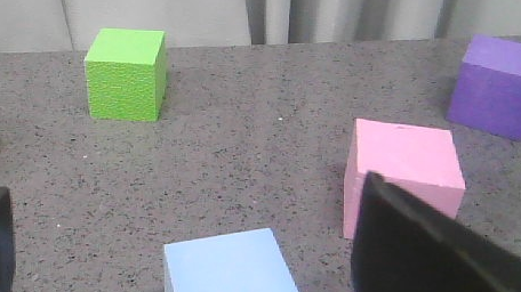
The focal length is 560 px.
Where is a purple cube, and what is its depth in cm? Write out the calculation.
Position in the image: (502, 76)
Edge pixels: (486, 130), (512, 41)
Size in the image = sqrt((512 - 486)**2 + (130 - 41)**2) = 93 px
True size ~ 8.0 cm
Distance from the camera = focal length * true size / size in the image = 560 * 8.0 / 93 = 48.2 cm
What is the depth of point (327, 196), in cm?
41.6
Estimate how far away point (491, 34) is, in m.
0.648
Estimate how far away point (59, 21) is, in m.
0.589
